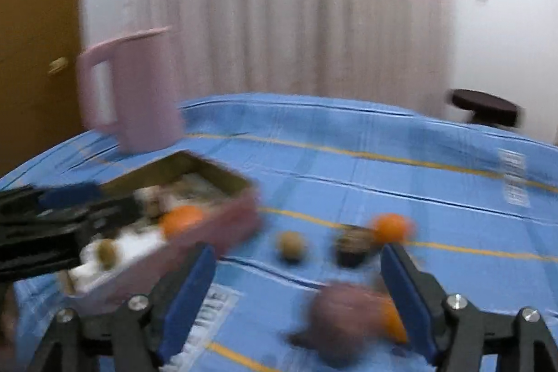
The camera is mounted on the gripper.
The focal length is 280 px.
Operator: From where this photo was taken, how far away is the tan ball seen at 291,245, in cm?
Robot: 22.4
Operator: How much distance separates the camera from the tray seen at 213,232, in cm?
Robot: 22.0
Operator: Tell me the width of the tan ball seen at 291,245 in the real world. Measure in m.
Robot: 0.025
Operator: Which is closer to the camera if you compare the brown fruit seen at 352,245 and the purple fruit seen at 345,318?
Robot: purple fruit
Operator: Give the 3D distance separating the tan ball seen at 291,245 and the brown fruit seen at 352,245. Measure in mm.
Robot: 51
